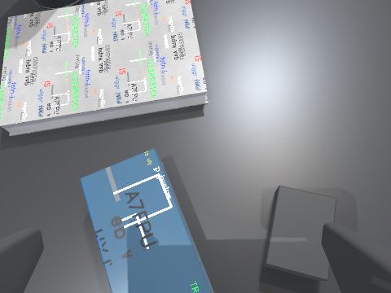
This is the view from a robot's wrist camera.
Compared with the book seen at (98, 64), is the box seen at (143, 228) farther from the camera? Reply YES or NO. NO
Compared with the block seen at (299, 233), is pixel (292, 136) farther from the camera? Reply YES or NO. YES
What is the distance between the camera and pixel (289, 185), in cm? Maybe 24.0 centimetres.
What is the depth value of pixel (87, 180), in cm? 21.8 centimetres or so.
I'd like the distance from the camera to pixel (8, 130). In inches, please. About 10.6 inches from the camera.
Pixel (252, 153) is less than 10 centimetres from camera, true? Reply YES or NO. NO
